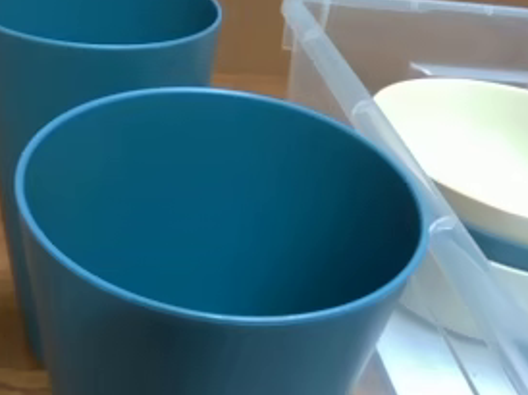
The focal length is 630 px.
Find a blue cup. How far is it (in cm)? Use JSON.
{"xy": [224, 222], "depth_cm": 19.8}
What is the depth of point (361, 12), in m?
0.377
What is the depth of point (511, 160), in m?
0.389
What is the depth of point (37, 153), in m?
0.143
